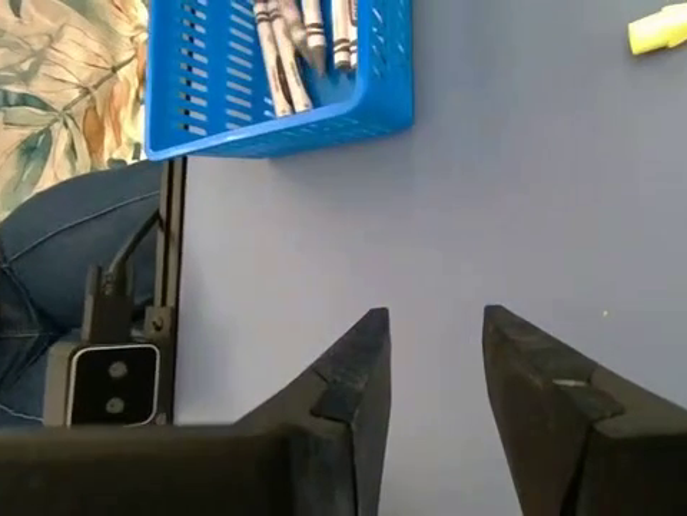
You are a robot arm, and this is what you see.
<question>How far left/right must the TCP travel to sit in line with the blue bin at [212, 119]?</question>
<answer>left: 3.7 inches</answer>
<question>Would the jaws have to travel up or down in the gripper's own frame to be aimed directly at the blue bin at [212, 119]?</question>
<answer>up</answer>
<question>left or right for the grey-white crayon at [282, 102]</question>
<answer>left</answer>
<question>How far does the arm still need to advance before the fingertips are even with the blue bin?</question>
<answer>5.1 inches</answer>
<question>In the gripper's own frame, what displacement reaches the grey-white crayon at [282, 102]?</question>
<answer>left: 2.5 inches; up: 1.8 inches; forward: 5.5 inches</answer>
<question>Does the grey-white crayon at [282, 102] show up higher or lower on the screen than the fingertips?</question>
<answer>higher</answer>
